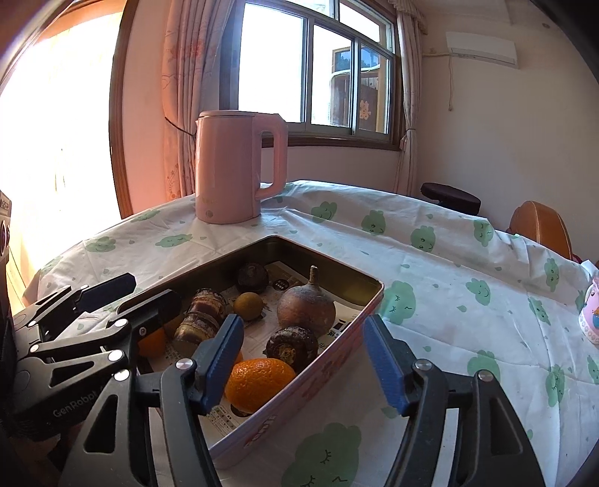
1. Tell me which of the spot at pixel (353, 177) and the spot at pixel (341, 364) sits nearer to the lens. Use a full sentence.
Between the spot at pixel (353, 177) and the spot at pixel (341, 364), the one closer to the camera is the spot at pixel (341, 364).
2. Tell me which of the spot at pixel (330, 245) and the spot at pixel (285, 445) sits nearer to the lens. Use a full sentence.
Between the spot at pixel (330, 245) and the spot at pixel (285, 445), the one closer to the camera is the spot at pixel (285, 445).
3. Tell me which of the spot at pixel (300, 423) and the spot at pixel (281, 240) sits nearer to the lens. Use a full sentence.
Between the spot at pixel (300, 423) and the spot at pixel (281, 240), the one closer to the camera is the spot at pixel (300, 423).
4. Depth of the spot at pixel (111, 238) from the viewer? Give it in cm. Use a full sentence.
From the lens, the spot at pixel (111, 238) is about 30.9 cm away.
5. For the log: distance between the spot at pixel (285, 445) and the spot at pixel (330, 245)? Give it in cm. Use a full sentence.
The spot at pixel (285, 445) and the spot at pixel (330, 245) are 27.0 cm apart.
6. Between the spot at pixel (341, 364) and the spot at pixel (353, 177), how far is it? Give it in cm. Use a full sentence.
From the spot at pixel (353, 177) to the spot at pixel (341, 364) it is 174.5 cm.
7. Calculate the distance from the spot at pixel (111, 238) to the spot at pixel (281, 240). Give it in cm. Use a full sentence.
The 3D distance between the spot at pixel (111, 238) and the spot at pixel (281, 240) comes to 32.2 cm.
